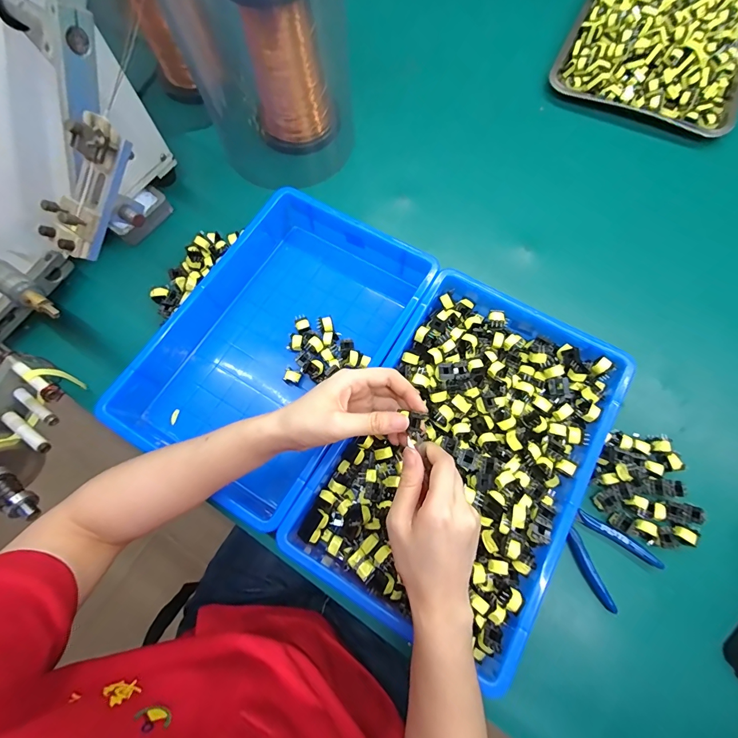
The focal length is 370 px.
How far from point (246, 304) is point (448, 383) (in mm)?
292

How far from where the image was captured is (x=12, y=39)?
346 millimetres

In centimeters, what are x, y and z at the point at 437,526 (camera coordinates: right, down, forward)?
(5.0, 11.5, 26.7)

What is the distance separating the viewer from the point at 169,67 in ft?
1.978

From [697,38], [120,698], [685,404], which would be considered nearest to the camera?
[120,698]

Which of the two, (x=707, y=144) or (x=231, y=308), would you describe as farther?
(x=707, y=144)

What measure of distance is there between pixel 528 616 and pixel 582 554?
4.28 inches

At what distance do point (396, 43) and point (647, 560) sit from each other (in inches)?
31.98

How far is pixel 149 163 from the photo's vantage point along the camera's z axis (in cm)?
51.8

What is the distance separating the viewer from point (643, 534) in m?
0.398

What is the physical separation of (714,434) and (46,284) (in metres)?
0.852

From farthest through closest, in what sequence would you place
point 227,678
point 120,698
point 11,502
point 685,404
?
1. point 685,404
2. point 11,502
3. point 227,678
4. point 120,698

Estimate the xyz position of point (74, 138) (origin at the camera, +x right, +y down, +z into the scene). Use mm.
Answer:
(-268, -210, 333)

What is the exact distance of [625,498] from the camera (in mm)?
406

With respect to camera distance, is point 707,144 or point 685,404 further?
point 707,144

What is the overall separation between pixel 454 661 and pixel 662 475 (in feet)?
1.029

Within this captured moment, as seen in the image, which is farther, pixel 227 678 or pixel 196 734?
pixel 227 678

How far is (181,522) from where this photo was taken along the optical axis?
1.128 meters

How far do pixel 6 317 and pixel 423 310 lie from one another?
516 mm

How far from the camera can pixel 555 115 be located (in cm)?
59.6

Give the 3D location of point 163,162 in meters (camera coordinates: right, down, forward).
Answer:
(-0.302, -0.303, 0.536)

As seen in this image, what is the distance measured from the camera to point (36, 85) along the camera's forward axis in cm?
37.9

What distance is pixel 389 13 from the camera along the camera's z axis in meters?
0.619
